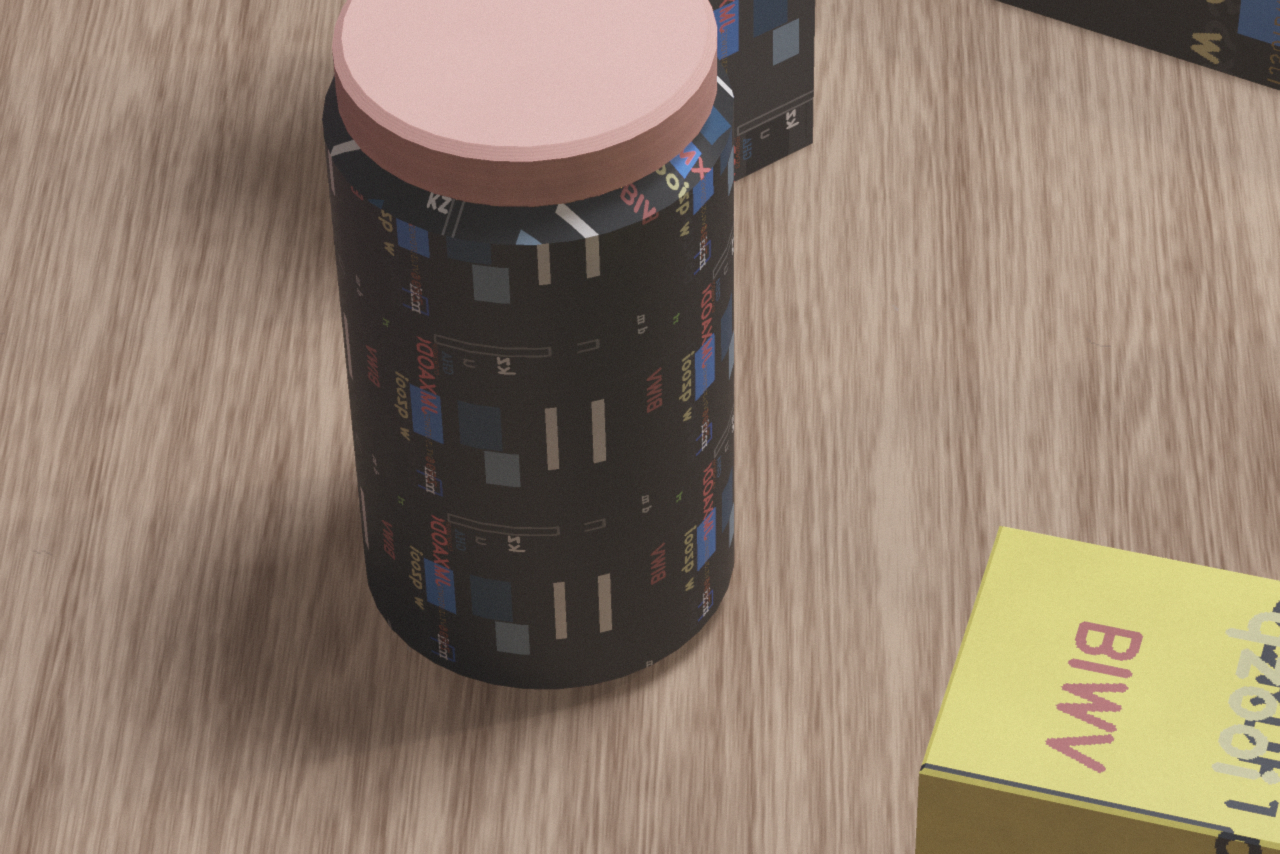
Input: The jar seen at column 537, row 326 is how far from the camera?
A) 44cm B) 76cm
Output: B) 76cm
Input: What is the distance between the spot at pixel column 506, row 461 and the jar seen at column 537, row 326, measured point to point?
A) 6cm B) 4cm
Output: B) 4cm
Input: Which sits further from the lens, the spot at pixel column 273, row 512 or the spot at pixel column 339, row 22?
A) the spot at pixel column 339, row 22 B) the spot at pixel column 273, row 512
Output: B) the spot at pixel column 273, row 512
